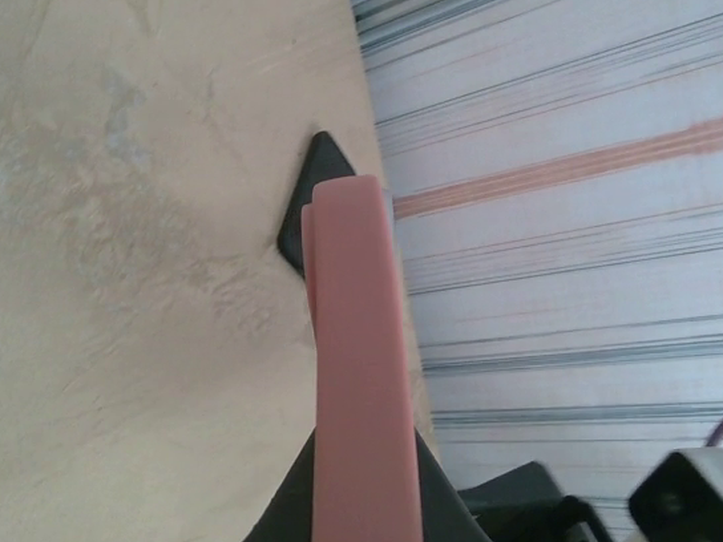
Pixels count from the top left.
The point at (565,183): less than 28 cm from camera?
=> no
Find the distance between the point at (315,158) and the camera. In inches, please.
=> 19 in
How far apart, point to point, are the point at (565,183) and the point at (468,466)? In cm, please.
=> 40 cm
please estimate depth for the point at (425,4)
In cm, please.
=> 64 cm
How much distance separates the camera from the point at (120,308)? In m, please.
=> 0.28 m
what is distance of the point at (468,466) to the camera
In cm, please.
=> 71 cm
